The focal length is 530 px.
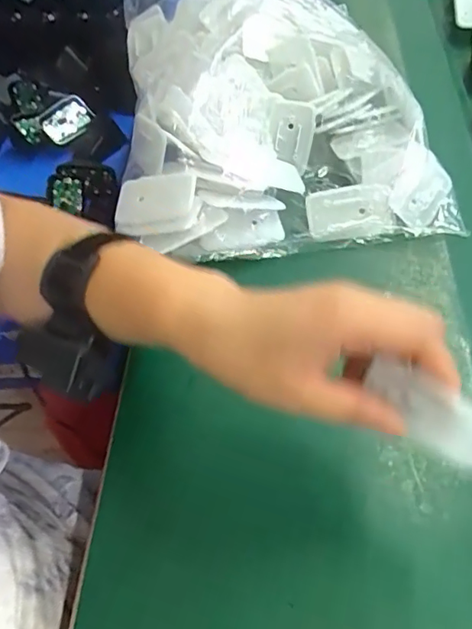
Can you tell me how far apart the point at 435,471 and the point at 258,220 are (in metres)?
0.227

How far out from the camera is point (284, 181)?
0.447 metres

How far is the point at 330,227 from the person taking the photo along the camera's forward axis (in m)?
0.431

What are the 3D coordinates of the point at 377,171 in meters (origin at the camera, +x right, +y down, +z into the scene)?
(0.121, -0.122, 0.444)

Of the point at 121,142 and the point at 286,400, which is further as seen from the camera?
the point at 121,142

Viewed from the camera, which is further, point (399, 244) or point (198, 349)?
point (399, 244)

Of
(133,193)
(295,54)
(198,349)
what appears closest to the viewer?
(198,349)

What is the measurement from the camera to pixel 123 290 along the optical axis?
29.0 centimetres

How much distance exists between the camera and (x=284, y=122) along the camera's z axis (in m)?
0.474

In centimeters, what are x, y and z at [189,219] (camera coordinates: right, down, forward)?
(-3.5, -7.2, 40.4)

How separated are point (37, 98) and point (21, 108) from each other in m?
0.023

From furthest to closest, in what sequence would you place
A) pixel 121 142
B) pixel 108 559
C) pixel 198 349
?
pixel 121 142 > pixel 108 559 > pixel 198 349

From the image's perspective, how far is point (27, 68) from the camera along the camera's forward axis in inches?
27.56

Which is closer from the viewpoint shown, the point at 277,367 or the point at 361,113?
the point at 277,367

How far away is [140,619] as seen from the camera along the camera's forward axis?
0.389 m

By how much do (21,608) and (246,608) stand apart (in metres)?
0.149

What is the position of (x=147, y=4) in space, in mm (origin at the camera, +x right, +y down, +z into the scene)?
(-92, -323, 553)

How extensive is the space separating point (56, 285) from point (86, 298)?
2.4cm

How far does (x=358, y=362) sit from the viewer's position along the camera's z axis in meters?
0.263

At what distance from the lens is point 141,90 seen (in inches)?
19.53

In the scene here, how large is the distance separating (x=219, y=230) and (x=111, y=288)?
141mm

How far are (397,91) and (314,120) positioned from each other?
79mm

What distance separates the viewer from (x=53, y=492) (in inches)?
17.70
